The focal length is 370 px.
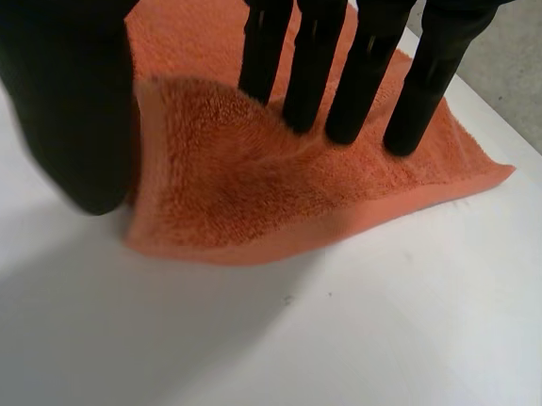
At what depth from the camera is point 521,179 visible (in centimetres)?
43.3

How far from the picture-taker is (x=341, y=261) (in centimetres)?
18.3

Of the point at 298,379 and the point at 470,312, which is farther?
the point at 470,312

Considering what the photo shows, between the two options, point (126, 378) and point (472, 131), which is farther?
point (472, 131)

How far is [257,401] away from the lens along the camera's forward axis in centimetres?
12.2

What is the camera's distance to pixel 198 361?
0.12 meters

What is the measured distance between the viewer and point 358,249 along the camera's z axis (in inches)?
7.74

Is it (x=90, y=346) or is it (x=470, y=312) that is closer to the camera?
(x=90, y=346)

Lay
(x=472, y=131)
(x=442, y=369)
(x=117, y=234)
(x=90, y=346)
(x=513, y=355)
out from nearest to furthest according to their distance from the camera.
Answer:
(x=90, y=346)
(x=117, y=234)
(x=442, y=369)
(x=513, y=355)
(x=472, y=131)

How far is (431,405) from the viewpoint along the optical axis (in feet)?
0.53

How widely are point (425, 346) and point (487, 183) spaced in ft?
0.73

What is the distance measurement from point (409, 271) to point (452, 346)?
0.04 m

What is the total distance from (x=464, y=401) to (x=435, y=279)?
0.07 metres

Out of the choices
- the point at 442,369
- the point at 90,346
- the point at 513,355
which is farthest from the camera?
the point at 513,355

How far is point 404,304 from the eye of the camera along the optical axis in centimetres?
19.0

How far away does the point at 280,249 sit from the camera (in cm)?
15.8

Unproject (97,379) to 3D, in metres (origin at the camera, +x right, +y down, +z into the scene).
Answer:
(-0.048, 0.049, 0.102)

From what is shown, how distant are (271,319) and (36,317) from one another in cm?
7.9

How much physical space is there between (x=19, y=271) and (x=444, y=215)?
10.20 inches

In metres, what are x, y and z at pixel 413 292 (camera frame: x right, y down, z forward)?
(0.076, 0.048, 0.200)

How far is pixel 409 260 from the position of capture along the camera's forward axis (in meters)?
0.21

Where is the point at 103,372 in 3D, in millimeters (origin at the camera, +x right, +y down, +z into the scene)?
(-47, 48, 103)
